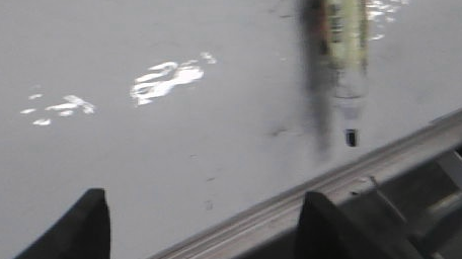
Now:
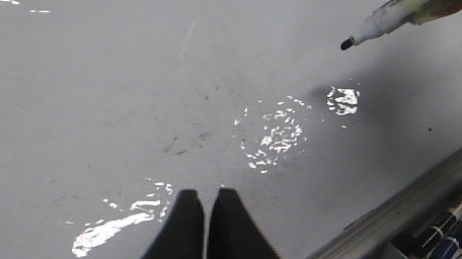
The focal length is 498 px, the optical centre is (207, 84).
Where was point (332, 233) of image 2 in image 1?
[419, 124]
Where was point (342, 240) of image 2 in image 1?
[427, 132]
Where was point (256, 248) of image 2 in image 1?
on the gripper
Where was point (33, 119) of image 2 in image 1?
out of view
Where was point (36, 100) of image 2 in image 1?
out of view
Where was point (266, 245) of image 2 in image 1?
on the gripper
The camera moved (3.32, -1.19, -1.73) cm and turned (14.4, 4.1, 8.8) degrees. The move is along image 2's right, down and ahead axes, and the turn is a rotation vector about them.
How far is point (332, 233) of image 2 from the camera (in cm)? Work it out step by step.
Match in image 1: (419, 124)
Lens distortion: small
Without the rotation = (419, 124) rotated by (-14.4, -4.1, -8.8) degrees = (400, 220)
Parallax in x = 400 - 332 = 68 px
Pixels from centre = 400 - 207 = 193 px
Depth = (focal length × move right - pixels from centre × move ahead) / parallax = (498 × 3.32 - 193 × (-1.73)) / 68 = (1653.36 - (-333.89)) / 68 = 1987.25 / 68 = 29.2 cm
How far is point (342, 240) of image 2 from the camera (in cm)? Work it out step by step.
Match in image 1: (427, 132)
Lens distortion: small
Without the rotation = (427, 132) rotated by (-14.4, -4.1, -8.8) degrees = (410, 227)
Parallax in x = 410 - 342 = 68 px
Pixels from centre = 410 - 207 = 203 px
Depth = (focal length × move right - pixels from centre × move ahead) / parallax = (498 × 3.32 - 203 × (-1.73)) / 68 = (1653.36 - (-351.19)) / 68 = 2004.55 / 68 = 29.5 cm
